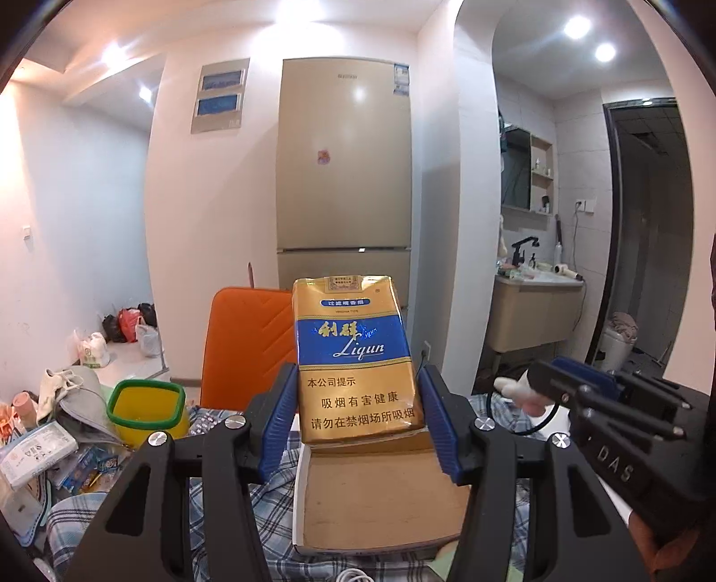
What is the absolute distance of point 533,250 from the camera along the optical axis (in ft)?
5.468

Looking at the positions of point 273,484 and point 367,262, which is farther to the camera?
point 367,262

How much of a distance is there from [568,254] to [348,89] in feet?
6.082

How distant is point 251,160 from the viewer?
1.297 metres

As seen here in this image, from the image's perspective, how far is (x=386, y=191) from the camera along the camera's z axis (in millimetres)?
979

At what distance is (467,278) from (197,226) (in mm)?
1470

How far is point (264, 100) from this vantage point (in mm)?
1193

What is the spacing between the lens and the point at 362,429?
0.102 m

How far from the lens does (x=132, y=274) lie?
2391 millimetres

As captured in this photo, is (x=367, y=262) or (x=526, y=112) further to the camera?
(x=526, y=112)

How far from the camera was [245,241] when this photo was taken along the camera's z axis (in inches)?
55.99

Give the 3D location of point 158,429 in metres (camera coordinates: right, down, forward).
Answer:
(-0.285, 0.187, 0.285)

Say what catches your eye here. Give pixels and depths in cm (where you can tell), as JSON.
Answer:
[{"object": "open shallow cardboard box", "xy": [381, 502], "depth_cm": 29.1}, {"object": "plush toy", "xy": [515, 387]}]

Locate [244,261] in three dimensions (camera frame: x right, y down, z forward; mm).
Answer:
(-635, -212, 1452)

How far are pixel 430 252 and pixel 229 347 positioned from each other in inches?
45.66

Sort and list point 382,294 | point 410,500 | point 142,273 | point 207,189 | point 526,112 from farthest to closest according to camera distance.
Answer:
point 142,273 > point 526,112 > point 207,189 > point 410,500 > point 382,294

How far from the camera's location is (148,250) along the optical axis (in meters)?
1.319

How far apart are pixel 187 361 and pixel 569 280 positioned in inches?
101.23
